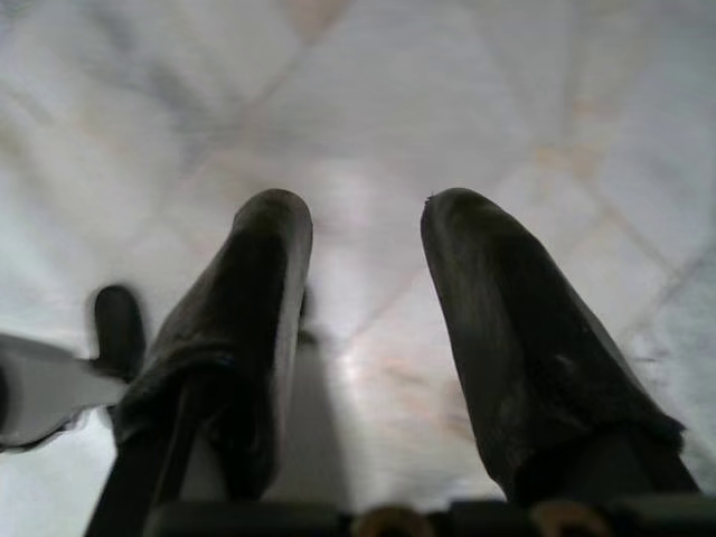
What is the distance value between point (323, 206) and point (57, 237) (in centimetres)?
37.3

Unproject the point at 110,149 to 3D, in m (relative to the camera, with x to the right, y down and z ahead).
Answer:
(-0.338, -0.156, 0.618)

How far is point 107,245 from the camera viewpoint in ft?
2.06

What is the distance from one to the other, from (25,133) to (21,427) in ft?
1.40

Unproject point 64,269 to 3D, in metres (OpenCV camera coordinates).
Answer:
(-0.409, 0.009, 0.630)

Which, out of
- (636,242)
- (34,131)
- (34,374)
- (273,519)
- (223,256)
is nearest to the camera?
(273,519)

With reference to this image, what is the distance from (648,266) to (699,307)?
0.10m

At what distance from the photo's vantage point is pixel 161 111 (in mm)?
616

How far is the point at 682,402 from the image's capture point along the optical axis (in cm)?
69.3

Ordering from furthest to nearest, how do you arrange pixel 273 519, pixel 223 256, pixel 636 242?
pixel 636 242 → pixel 223 256 → pixel 273 519

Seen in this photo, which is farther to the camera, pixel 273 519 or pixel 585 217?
pixel 585 217

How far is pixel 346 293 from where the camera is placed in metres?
0.65

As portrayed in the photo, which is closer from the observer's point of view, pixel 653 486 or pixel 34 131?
pixel 653 486

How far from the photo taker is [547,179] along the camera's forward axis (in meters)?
0.65

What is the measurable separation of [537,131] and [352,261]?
1.074ft

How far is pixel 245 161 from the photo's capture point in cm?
62.7

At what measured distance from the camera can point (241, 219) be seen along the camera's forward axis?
0.08 meters

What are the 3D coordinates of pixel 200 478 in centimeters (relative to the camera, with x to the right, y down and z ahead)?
(-2.4, 3.3, 6.9)

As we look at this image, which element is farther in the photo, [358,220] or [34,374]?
[358,220]

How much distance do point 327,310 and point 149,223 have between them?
0.910 feet

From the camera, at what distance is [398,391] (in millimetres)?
668

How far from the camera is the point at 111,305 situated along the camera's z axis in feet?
2.02

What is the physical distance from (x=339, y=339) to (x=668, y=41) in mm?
750
